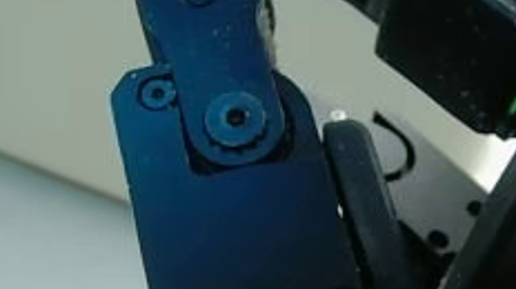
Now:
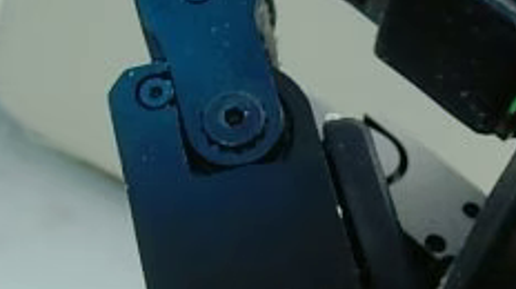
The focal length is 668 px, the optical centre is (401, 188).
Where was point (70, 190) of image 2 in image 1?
out of view
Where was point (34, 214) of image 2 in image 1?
out of view
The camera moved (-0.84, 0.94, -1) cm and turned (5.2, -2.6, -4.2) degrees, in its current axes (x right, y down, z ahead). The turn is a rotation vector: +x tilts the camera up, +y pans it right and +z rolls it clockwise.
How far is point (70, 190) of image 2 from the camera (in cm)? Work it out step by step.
Match in image 1: out of view, so can't triangulate
Depth ≈ 24.1 cm
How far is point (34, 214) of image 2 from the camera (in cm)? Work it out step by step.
Match in image 1: out of view, so can't triangulate
Depth ≈ 22.2 cm
